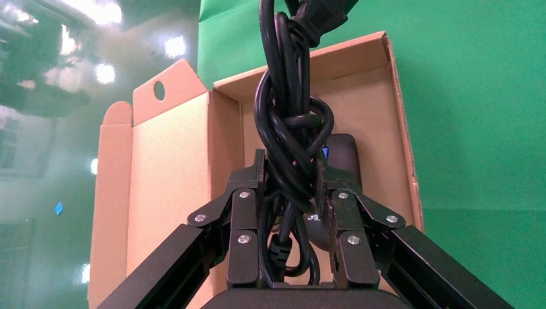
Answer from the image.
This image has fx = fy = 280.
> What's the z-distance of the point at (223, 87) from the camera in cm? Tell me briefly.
The point at (223, 87) sits 32 cm from the camera.
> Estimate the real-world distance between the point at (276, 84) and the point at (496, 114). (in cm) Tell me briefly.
The point at (496, 114) lies at a distance from the point at (276, 84) of about 19 cm.
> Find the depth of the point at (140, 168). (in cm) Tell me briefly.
From the lens, the point at (140, 168) is about 38 cm away.
